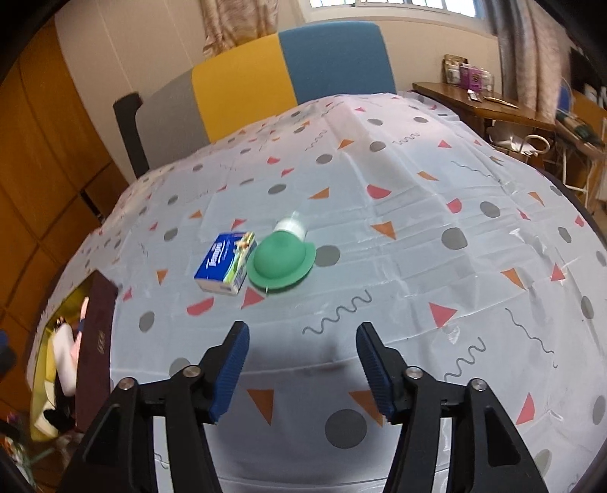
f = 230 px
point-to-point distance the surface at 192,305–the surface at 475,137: 659mm
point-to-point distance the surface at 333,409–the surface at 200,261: 249mm
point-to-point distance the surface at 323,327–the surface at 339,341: 20mm
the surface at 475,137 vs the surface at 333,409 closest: the surface at 333,409
